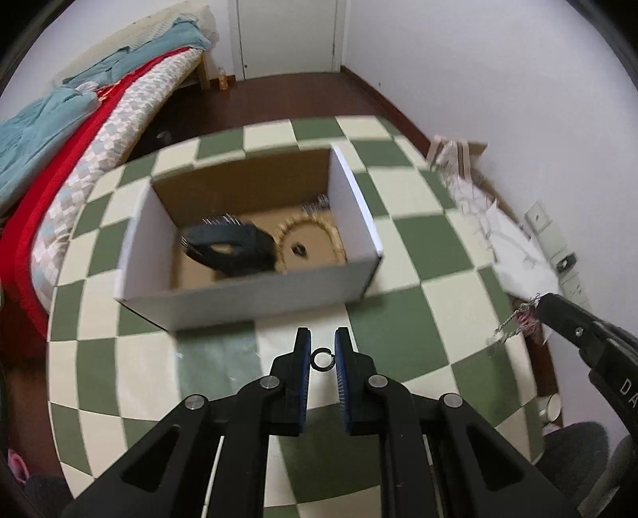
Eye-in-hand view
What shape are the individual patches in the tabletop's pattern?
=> The patches are roughly square.
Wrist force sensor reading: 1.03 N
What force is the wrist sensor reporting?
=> The wrist sensor is reporting a force of 1.03 N.
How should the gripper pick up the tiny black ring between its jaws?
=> Close the jaws slowly and gently on its sides so that it doesn't slip away or get bent.
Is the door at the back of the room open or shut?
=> The door at the back is shut.
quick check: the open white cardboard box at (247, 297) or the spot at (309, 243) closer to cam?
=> the open white cardboard box
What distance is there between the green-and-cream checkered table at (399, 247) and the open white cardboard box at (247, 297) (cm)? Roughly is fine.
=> roughly 15 cm
